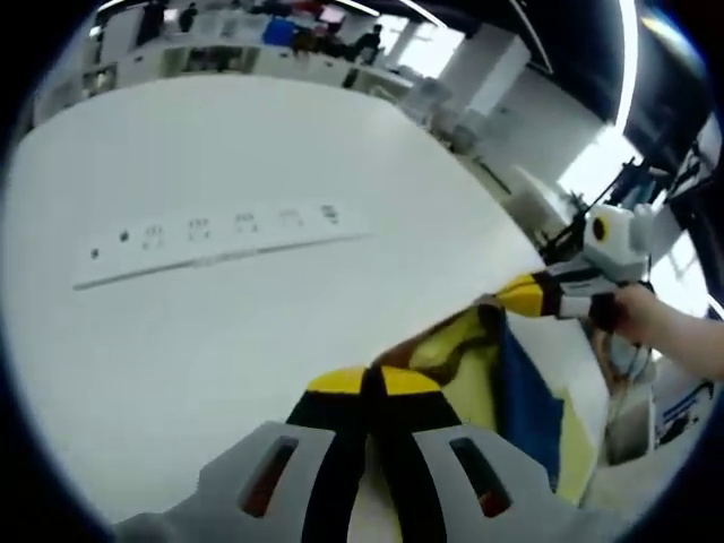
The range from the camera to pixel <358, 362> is 15.8 centimeters.
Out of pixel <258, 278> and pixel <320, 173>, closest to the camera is pixel <258, 278>.
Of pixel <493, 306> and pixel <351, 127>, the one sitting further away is pixel <351, 127>.
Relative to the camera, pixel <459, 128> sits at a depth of 265.3 centimeters.
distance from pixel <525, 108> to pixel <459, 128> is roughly 199.3 centimeters
